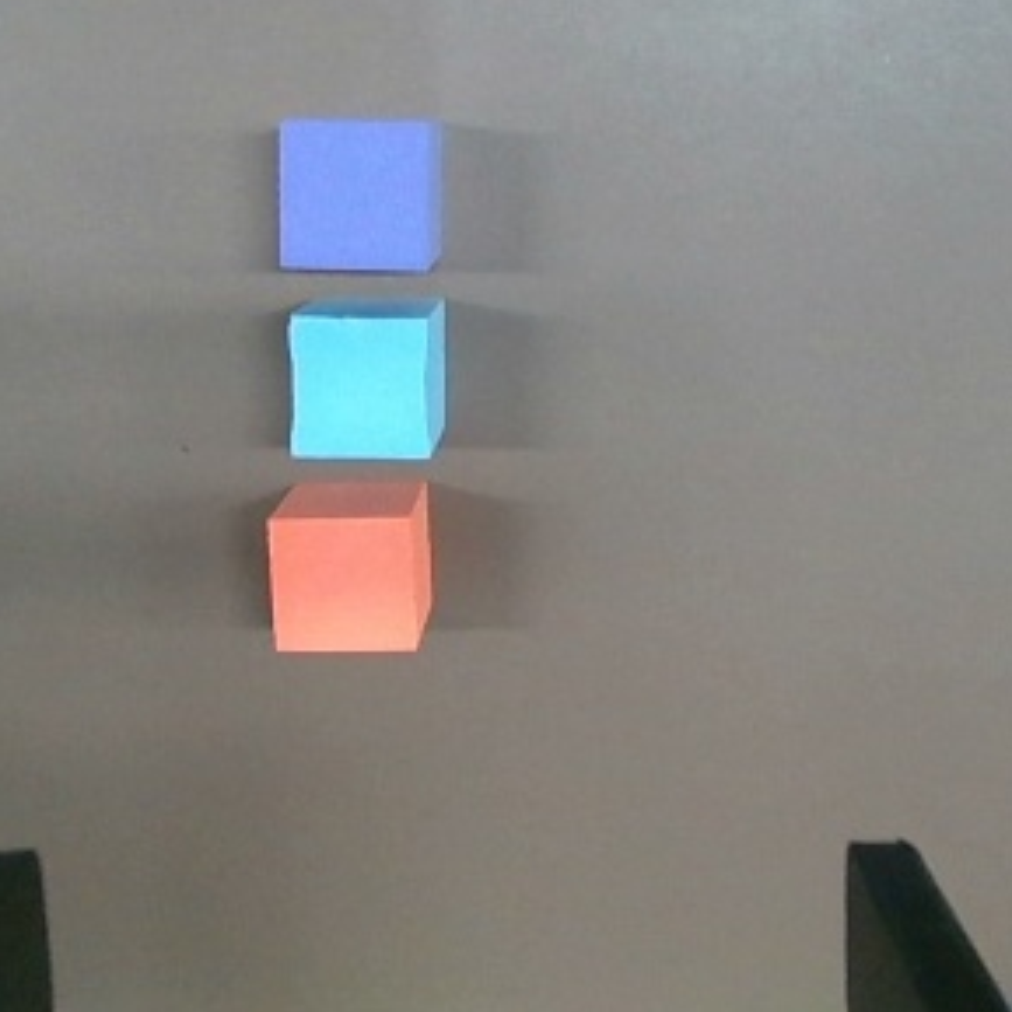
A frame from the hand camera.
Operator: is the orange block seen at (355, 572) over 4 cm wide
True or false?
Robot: True
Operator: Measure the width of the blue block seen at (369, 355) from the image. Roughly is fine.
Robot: 6 cm or so.
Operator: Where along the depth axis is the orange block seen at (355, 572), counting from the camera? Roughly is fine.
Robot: It's about 58 cm away.
